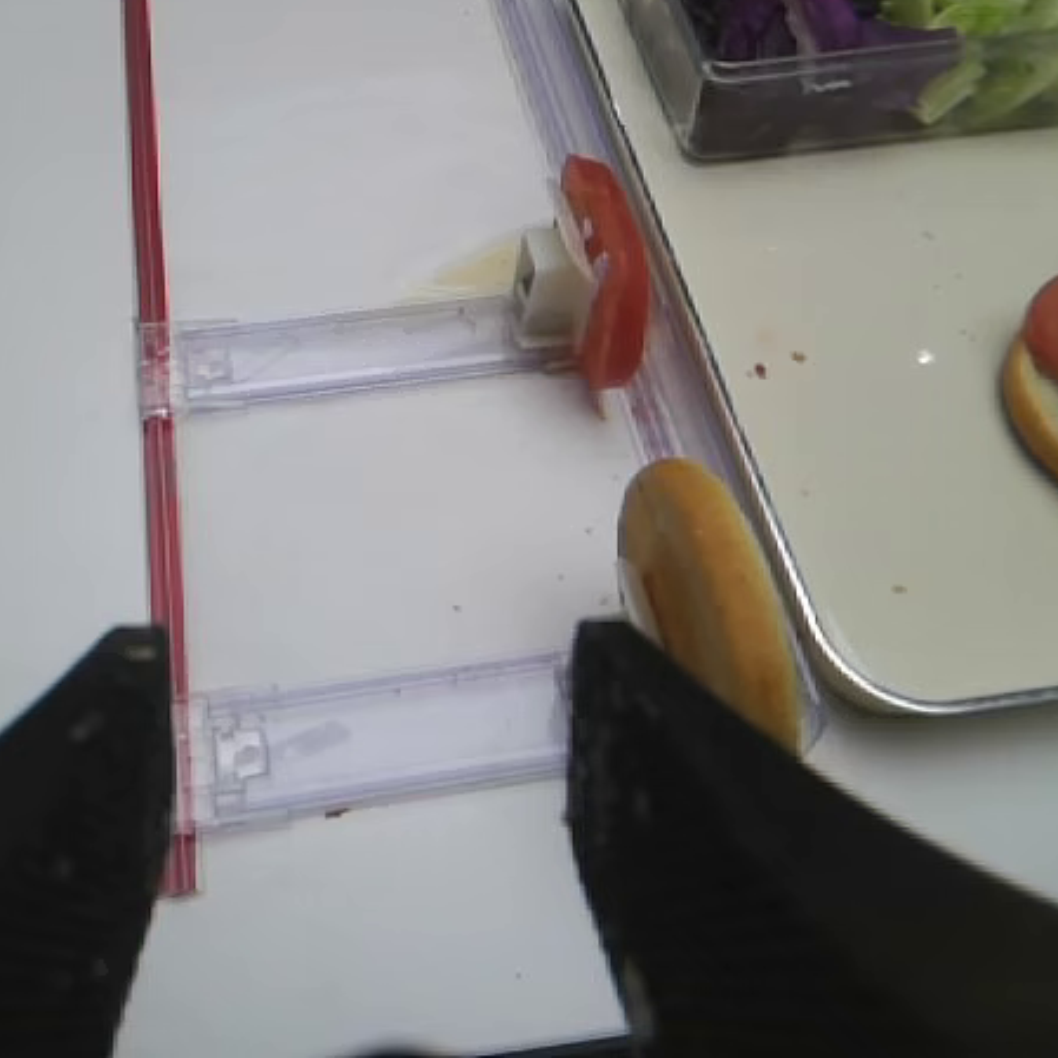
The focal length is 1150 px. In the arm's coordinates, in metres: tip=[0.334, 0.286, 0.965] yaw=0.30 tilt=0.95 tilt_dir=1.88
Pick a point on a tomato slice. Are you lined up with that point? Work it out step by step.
Tomato slice: at (611, 349)
Where the gripper would land if lowered straight down: (369, 995)
Gap right in the image ~ 0.076 m
Gap up in the image ~ 0.174 m
Image right, in the arm's axes = (cos(yaw), sin(yaw)) = (cos(0.30), sin(0.30)) = (0.955, 0.296)
Image up, in the arm's axes = (-sin(yaw), cos(yaw)) = (-0.296, 0.955)
Move = gap right * image right + gap up * image up = 0.076 * (0.955, 0.296) + 0.174 * (-0.296, 0.955) = (0.021, 0.189) m
Goal = tip + move = (0.334, 0.286) + (0.021, 0.189) = (0.355, 0.475) m
Distance to move = sqrt(0.021**2 + 0.189**2) = 0.190 m
Lined up (within 0.02 m)? 0.190 >= 0.02, so no
